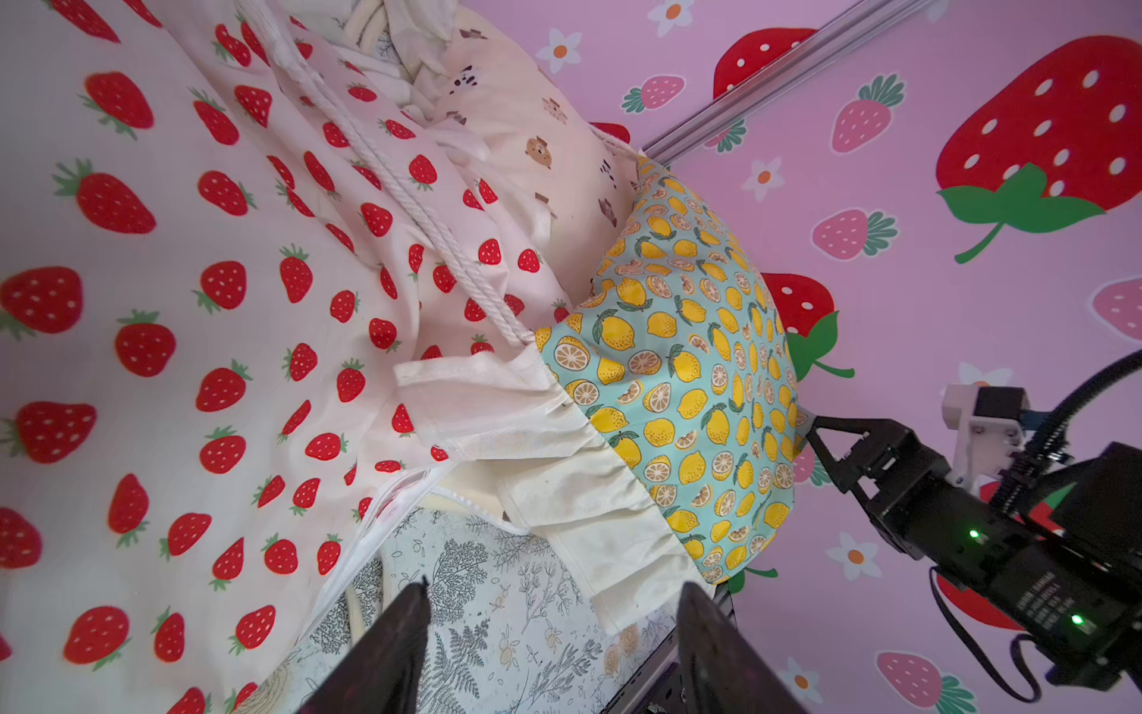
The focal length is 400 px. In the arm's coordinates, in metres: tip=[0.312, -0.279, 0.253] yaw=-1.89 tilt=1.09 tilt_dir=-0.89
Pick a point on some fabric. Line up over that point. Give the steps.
Fabric: pixel (668, 358)
Spot straight below the gripper: (311, 561)
Gap right in the image: about 0.134 m
Gap up in the image: about 0.107 m
Image right, in the arm's axes = (cos(yaw), sin(yaw)) = (cos(-1.89), sin(-1.89)) = (-0.314, -0.949)
Image up, in the arm's axes = (-sin(yaw), cos(yaw)) = (0.949, -0.314)
Move = gap right * image right + gap up * image up = 0.134 * (-0.314, -0.949) + 0.107 * (0.949, -0.314) = (0.059, -0.161) m
Target = tip + move = (0.312, -0.279) + (0.059, -0.161) = (0.371, -0.440) m
Length of the move = sqrt(0.059^2 + (-0.161)^2) = 0.171 m
Lined up before moving (within 0.02 m)? 0.171 >= 0.02, so no
